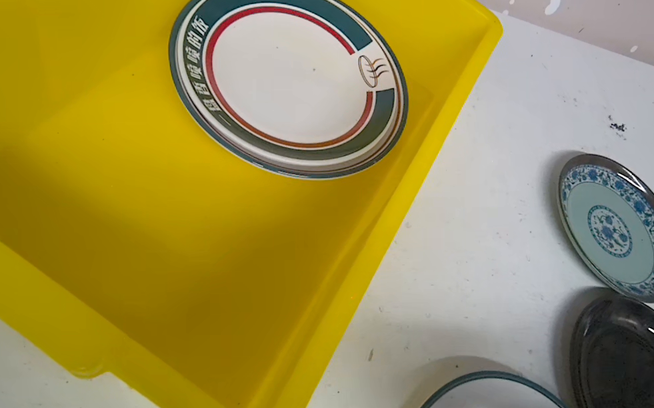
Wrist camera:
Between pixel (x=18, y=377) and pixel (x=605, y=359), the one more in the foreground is pixel (x=18, y=377).
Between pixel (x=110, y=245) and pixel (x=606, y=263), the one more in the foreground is pixel (x=110, y=245).
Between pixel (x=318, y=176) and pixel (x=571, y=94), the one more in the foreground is pixel (x=318, y=176).
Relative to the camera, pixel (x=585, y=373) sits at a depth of 0.34 m.
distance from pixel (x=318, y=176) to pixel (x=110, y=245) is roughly 0.14 m
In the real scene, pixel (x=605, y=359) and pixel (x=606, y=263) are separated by 0.09 m, point to point.
